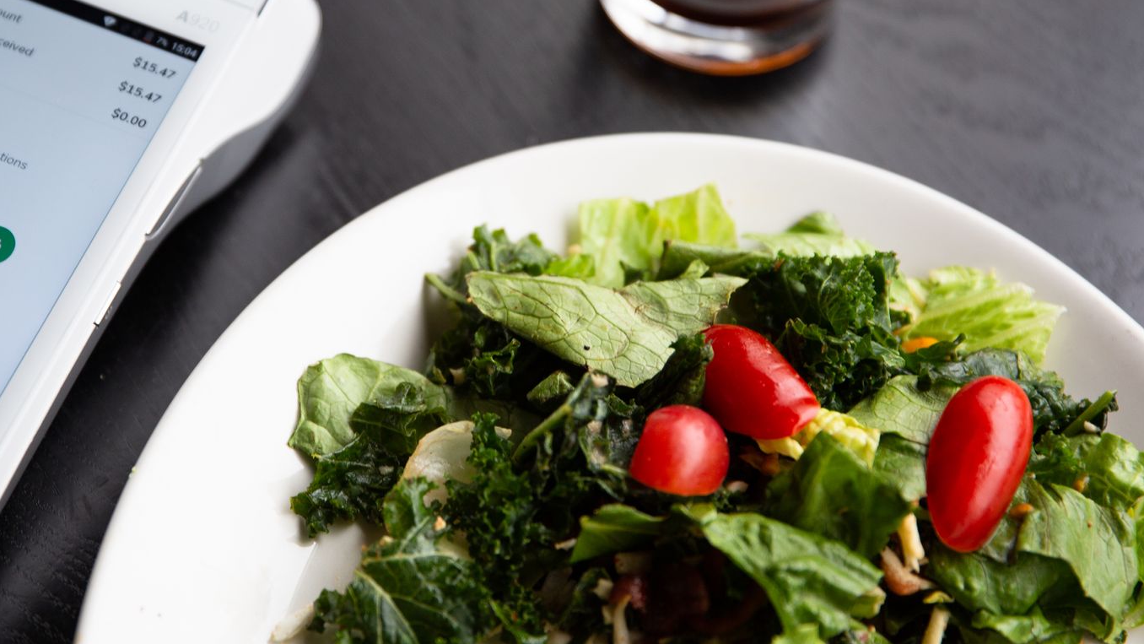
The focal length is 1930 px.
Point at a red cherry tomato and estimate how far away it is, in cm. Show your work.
Pixel: (976, 460)
Edges: (951, 548), (1000, 379)
Size in the image = sqrt((1000 - 951)^2 + (548 - 379)^2) = 176 px
Actual size ≈ 3.4 cm
Distance = focal length * actual size / size in the image = 1930 * 3.4 / 176 = 37.3 cm
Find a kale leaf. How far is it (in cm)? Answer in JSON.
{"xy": [406, 607], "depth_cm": 37.3}
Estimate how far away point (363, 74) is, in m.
0.498
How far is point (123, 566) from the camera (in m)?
0.377
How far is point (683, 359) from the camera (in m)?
0.389
